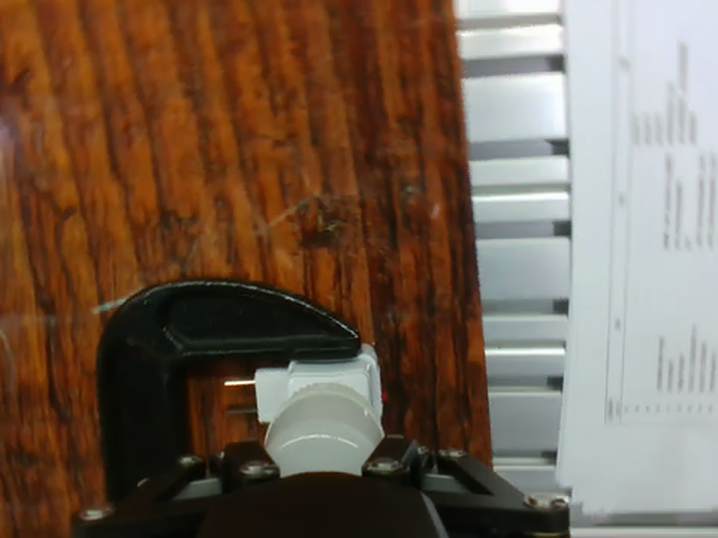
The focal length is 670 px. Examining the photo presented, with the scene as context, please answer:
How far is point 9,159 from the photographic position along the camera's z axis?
0.34 m

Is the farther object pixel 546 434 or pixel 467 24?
pixel 546 434

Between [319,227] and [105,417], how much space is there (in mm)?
150

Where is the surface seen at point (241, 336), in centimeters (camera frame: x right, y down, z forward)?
(-5.9, 3.4, 33.9)

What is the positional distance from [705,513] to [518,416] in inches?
4.29

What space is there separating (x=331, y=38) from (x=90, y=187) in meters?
0.14

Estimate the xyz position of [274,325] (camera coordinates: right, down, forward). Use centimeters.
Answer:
(-4.2, 2.8, 33.7)

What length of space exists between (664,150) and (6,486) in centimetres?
38.7

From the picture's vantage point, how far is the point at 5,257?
1.154 ft

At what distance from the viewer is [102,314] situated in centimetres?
35.4

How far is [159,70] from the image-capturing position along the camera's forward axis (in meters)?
0.33

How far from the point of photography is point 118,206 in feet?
1.13

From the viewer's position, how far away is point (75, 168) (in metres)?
0.34

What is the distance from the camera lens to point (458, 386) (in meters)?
0.35

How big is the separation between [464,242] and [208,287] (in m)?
0.13

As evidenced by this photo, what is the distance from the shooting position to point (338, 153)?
0.34 metres

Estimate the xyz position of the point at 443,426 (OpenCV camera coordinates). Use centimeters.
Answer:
(4.4, 8.3, 35.7)

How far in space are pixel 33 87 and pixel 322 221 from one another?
16.1 centimetres

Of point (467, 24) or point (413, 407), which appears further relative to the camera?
point (413, 407)

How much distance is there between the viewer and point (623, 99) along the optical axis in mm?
327
